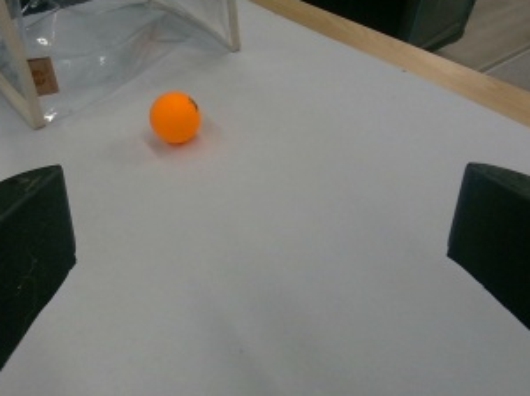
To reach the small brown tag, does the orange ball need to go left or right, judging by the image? left
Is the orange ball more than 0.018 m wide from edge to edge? yes
